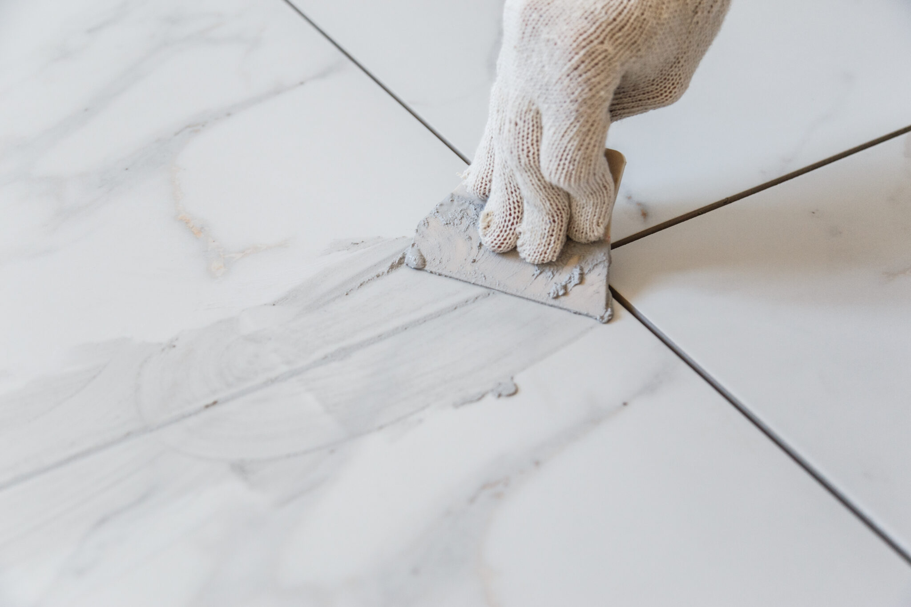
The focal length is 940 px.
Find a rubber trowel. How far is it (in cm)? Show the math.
Location: (509, 269)
Opposite edges: (414, 237), (606, 277)
Size in pixels = √((606 - 414)² + (277 - 237)²) = 196 px
Real size ≈ 11.0 cm
Depth = focal length · real size / size in pixels = 940 · 11.0 / 196 = 52.8 cm
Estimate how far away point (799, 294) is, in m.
0.52
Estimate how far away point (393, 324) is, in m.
0.52
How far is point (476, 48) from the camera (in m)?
0.71
